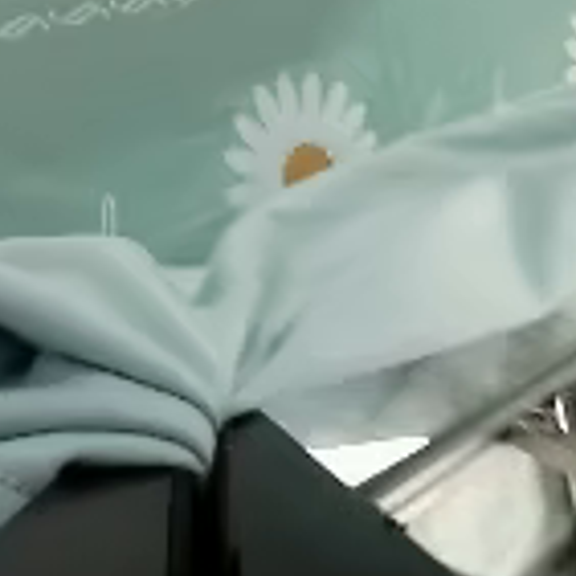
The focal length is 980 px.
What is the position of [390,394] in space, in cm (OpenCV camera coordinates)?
(6.1, 6.4, 59.8)

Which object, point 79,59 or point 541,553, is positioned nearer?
point 79,59

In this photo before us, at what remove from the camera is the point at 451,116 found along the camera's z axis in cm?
63.5

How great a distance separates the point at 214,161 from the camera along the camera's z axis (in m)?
0.516

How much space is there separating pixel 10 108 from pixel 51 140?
0.025m

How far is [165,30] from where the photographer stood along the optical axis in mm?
498

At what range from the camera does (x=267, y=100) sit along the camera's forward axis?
53.9cm

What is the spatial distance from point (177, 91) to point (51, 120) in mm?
75

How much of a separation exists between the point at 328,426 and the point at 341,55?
21.6cm

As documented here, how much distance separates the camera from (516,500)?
2.194ft

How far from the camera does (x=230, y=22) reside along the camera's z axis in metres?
0.524

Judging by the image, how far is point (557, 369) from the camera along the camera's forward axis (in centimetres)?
69.7

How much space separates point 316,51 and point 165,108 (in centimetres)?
11.2

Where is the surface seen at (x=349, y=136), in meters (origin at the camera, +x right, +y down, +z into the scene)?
(0.036, -0.089, 0.577)

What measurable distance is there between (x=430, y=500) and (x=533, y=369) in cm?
13.4

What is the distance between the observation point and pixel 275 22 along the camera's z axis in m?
0.543

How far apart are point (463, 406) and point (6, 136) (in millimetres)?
345

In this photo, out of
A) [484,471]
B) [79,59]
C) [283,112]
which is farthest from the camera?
[484,471]

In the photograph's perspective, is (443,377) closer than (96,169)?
No

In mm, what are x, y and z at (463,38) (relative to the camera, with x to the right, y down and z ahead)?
(113, -161, 642)

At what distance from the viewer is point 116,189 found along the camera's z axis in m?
0.478

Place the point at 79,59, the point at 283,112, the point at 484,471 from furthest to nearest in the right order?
the point at 484,471 > the point at 283,112 > the point at 79,59

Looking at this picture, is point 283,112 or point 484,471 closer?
point 283,112
